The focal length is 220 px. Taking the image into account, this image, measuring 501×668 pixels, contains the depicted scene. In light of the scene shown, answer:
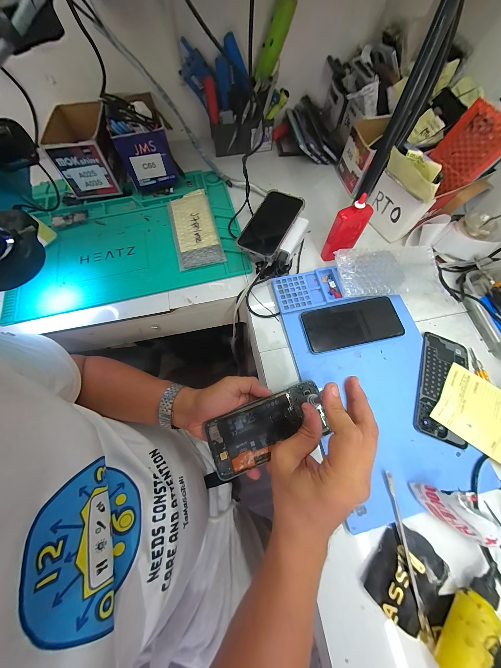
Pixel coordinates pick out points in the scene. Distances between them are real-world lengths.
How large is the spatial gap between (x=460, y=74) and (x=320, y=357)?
23.52 inches

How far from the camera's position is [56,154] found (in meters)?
0.402

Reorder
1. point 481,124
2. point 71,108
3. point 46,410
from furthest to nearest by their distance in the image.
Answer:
point 71,108 > point 481,124 > point 46,410

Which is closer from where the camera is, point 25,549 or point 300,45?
point 25,549

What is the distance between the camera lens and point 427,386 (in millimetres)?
336

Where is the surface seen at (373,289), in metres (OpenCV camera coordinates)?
(0.198, -0.072, 0.351)

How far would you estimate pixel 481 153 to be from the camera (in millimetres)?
353

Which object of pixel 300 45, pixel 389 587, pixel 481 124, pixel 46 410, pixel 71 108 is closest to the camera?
pixel 46 410

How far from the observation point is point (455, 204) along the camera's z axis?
0.399 meters

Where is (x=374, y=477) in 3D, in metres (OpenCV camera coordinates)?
(0.165, 0.191, 0.290)

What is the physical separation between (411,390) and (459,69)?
600 mm

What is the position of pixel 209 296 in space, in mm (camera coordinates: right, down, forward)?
(-76, -69, 400)

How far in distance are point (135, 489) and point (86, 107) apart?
0.769 meters

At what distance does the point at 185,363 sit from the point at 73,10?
26.04 inches

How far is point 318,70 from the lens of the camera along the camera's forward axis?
494 mm

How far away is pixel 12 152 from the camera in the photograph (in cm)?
28.7

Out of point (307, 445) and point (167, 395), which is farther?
point (167, 395)

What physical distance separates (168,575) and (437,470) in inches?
14.92

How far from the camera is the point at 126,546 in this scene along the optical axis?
0.828ft

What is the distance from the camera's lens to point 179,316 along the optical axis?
0.422m

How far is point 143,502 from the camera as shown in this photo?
0.286 metres

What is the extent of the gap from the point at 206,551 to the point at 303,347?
0.393m

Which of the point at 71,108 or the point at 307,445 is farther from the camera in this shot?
the point at 71,108
